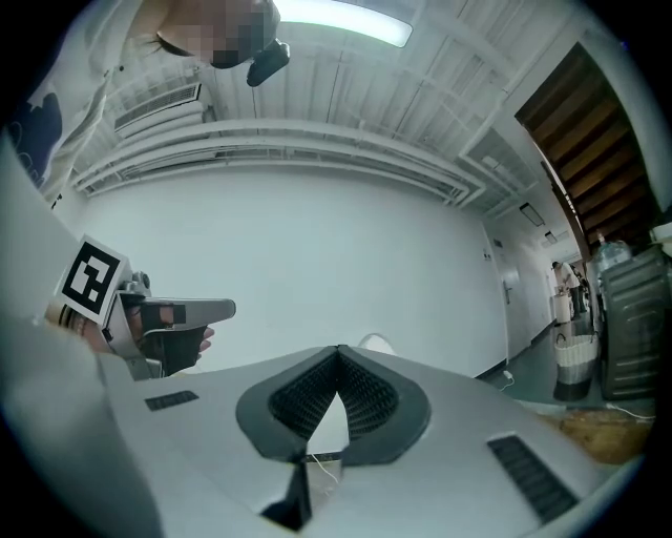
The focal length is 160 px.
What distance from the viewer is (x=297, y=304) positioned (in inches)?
41.61

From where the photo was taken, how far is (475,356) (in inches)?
48.13

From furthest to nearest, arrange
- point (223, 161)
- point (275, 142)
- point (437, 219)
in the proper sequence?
point (437, 219), point (223, 161), point (275, 142)

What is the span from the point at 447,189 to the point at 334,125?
163.0 centimetres

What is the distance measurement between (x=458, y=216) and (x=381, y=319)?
6.043 ft

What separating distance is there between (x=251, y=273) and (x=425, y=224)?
1751 millimetres

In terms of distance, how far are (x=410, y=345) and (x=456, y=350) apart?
0.577 m

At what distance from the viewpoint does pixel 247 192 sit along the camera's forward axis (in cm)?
123.7

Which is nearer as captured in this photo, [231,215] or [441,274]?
[231,215]

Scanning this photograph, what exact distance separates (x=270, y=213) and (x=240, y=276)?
56.6 centimetres

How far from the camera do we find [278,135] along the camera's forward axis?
112.3 cm

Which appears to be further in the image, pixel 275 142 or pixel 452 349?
pixel 452 349

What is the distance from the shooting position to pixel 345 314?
3.623 feet

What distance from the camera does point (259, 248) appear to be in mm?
1114

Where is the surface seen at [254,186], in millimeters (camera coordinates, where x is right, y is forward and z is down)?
(-767, 1272, -772)

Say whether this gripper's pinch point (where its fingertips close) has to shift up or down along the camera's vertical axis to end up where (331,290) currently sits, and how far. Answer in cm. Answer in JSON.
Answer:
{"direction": "down", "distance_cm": 9.7}

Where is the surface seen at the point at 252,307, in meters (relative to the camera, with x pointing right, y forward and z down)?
(-0.574, 0.982, 0.254)

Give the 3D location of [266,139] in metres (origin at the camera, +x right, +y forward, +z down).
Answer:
(-0.602, 1.049, -1.105)

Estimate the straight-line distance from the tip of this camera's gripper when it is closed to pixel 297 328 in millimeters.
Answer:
997

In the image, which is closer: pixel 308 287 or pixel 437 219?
pixel 308 287

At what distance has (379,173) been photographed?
1443 millimetres

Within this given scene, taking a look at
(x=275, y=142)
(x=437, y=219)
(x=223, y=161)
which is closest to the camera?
(x=275, y=142)

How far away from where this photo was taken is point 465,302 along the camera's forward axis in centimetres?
139.1

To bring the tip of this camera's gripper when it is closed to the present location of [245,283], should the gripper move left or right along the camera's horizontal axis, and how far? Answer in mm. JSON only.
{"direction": "left", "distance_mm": 640}

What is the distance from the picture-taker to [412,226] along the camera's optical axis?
4.970 feet

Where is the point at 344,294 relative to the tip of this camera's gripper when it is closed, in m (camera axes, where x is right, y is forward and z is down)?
(0.062, 1.042, 0.130)

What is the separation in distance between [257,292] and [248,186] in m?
1.001
